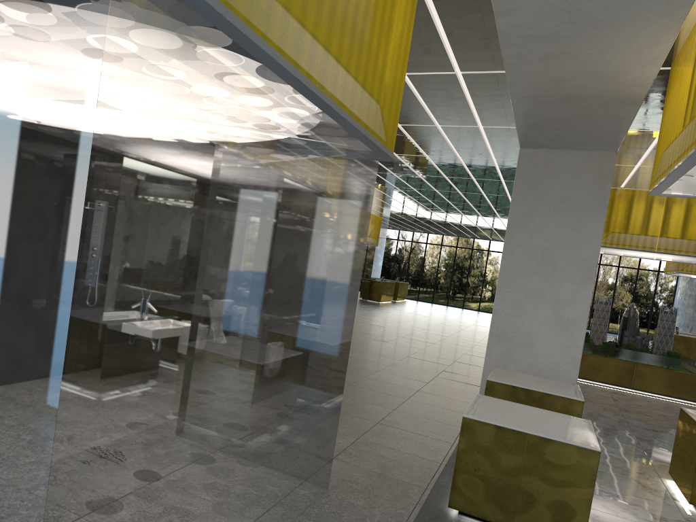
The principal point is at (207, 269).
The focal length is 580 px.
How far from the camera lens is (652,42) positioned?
604 cm

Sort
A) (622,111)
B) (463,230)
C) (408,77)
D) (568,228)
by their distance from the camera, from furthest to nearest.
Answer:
(463,230), (568,228), (408,77), (622,111)

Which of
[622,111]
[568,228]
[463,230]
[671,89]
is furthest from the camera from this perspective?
[463,230]

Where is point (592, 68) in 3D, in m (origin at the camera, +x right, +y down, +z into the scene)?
(4.64, -2.41, 6.97)

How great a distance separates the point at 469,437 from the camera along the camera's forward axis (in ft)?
20.9

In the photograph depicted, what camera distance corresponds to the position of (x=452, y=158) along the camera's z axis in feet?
53.5

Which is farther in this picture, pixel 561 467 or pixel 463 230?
pixel 463 230

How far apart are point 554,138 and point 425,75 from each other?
2.83 meters

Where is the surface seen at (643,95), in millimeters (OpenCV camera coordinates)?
(5740, -2290, 7621)

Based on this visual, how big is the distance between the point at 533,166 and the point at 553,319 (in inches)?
119

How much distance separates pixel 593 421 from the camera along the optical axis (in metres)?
12.4

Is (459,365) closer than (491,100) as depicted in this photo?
No

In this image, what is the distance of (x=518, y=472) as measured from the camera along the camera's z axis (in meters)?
6.13

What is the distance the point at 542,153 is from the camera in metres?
11.4

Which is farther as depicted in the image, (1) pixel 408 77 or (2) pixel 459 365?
(2) pixel 459 365

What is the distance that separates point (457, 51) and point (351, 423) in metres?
5.98

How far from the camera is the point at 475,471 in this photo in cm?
634

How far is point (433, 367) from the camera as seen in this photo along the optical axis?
16.4 m

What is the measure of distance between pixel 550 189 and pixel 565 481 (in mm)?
7197

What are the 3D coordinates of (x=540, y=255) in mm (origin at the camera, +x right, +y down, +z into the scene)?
(6524, -286, 11340)

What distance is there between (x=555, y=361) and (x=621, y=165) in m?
6.26

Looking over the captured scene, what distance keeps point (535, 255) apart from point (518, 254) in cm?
29

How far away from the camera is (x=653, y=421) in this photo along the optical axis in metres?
13.3
